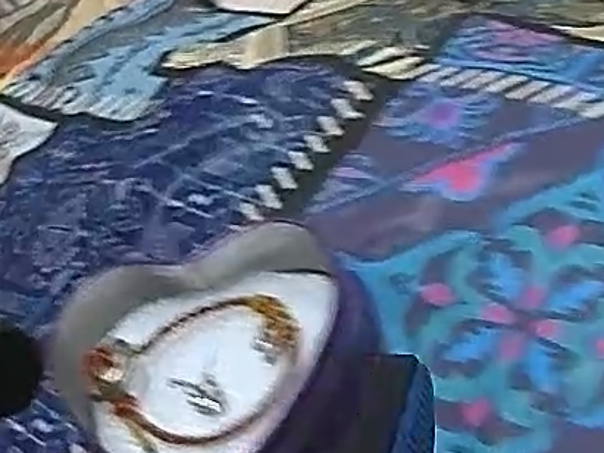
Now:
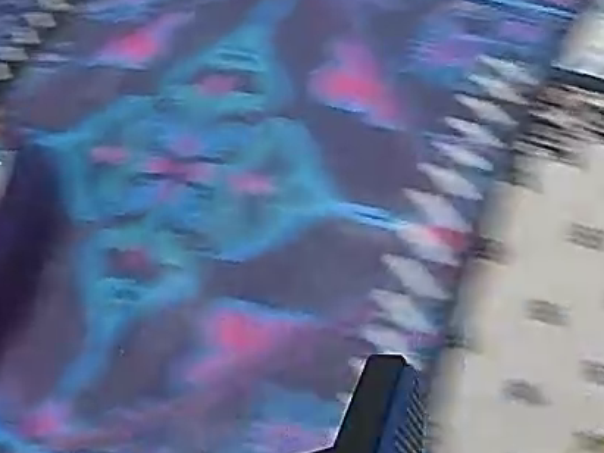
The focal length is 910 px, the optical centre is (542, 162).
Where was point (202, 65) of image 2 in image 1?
[541, 208]
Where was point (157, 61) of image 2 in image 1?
[483, 194]
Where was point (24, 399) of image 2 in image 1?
out of view
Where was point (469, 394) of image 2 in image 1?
out of view
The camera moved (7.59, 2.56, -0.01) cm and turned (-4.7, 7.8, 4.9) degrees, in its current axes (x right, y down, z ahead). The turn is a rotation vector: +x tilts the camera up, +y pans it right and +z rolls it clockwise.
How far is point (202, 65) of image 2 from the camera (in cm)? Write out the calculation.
Match in image 1: (541, 208)
Lens distortion: too large to triangulate
Estimated depth: about 29.6 cm
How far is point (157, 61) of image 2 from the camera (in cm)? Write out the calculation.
Match in image 1: (483, 194)
Lens distortion: too large to triangulate
Estimated depth: about 30.2 cm
